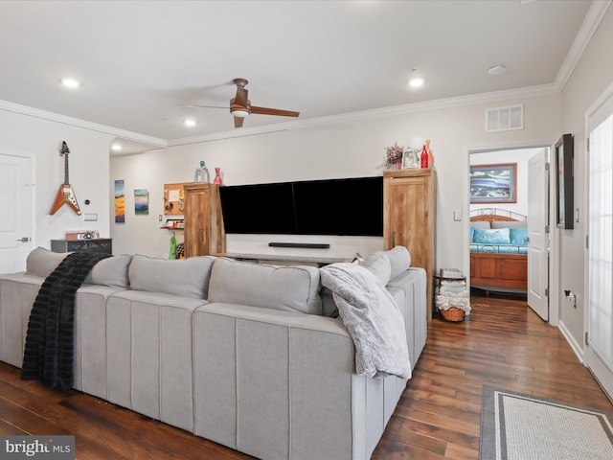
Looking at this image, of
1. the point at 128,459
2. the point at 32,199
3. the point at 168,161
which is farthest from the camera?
the point at 168,161

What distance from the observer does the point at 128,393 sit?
197 centimetres

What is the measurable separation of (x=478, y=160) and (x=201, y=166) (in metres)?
5.50

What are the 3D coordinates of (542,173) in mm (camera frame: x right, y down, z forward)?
(2748, -652, 4016)

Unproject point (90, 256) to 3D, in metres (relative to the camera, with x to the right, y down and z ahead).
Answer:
(-1.50, 0.18, 2.39)

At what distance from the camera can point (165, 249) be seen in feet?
21.0

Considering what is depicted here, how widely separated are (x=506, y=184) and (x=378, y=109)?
3.89m

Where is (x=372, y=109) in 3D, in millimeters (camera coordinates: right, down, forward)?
(880, -1611, 4625)

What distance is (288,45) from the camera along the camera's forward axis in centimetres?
296

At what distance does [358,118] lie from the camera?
15.7ft

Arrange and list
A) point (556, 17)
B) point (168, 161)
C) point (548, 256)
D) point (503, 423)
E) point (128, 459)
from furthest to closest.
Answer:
point (168, 161) → point (548, 256) → point (556, 17) → point (503, 423) → point (128, 459)

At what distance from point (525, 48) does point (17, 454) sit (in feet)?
14.4

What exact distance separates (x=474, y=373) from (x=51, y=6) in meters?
4.04

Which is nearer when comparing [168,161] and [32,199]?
[32,199]

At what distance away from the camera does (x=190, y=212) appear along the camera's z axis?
5.57 metres

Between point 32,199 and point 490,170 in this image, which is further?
point 490,170

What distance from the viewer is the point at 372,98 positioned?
421 cm

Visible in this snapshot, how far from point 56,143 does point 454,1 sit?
5.20 m

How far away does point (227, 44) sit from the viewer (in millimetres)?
2938

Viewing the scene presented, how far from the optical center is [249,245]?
5598 mm

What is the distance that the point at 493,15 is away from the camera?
2.54m

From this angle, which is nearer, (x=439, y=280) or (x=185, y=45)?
(x=185, y=45)

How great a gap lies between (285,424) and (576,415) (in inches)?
67.6
